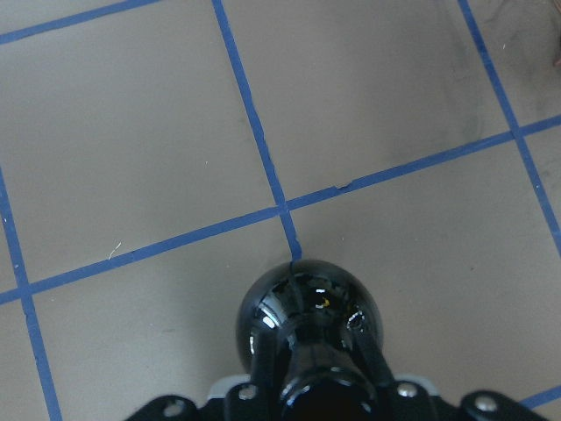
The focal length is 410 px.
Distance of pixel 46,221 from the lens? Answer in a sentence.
Looking through the camera, pixel 46,221 is about 36.8 cm away.
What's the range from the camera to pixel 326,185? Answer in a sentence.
From the viewpoint of this photo, pixel 326,185 is 38.5 cm away.
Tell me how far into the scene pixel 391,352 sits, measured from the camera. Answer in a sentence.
Pixel 391,352 is at a depth of 36.9 cm.
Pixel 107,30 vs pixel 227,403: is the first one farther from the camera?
yes
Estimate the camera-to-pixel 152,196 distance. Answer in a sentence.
Along the camera's viewing axis, pixel 152,196 is 37.6 cm out.
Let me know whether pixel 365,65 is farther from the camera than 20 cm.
yes
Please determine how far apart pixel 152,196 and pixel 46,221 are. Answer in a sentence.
In the real scene, pixel 152,196 and pixel 46,221 are separated by 9.7 cm, point to point.
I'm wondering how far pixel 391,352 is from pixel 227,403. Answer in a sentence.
In the real scene, pixel 227,403 and pixel 391,352 are separated by 29.3 cm, point to point.
